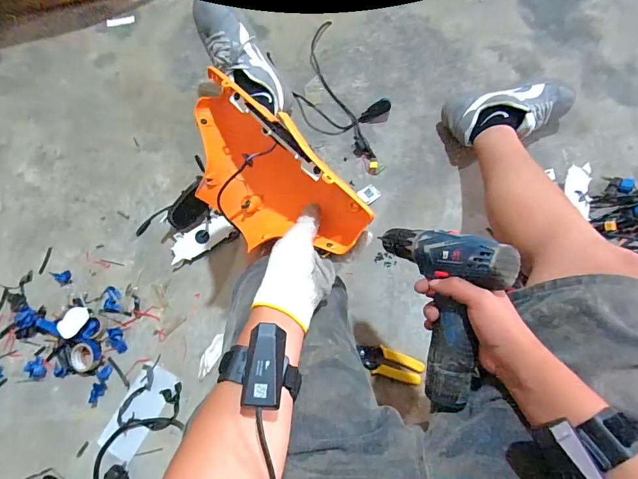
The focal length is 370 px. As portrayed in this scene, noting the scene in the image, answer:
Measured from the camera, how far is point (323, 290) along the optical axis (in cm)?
44.2

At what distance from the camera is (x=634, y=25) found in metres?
0.86

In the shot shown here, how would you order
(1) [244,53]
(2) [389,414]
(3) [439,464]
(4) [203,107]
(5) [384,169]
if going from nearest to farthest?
(3) [439,464], (2) [389,414], (4) [203,107], (1) [244,53], (5) [384,169]

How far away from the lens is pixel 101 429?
67.6cm

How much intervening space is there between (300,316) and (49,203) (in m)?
0.68

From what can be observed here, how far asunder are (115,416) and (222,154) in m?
0.53

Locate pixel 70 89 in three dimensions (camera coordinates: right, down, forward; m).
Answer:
(-0.556, -0.337, 0.830)

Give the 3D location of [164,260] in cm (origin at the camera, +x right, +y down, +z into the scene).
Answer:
(-31.8, 4.4, 76.0)

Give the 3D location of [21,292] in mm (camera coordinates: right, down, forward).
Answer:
(-604, 106, 751)

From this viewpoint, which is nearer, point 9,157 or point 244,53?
point 244,53

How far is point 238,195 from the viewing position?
52.7 cm

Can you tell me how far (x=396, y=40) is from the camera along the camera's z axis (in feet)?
2.89

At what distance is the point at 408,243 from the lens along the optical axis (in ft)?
1.57

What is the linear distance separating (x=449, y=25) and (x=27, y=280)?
1.10 m

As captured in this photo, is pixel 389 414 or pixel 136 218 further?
pixel 136 218

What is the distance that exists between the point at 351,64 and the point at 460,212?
1.418ft

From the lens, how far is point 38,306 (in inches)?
28.98

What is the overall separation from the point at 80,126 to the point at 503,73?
3.121ft

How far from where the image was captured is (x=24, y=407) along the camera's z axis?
2.258 feet

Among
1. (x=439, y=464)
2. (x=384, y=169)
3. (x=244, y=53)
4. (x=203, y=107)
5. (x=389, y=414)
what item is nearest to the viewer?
(x=439, y=464)

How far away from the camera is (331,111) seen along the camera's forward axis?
0.84 meters

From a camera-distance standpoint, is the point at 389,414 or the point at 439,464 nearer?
the point at 439,464

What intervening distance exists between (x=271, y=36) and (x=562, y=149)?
0.72 metres
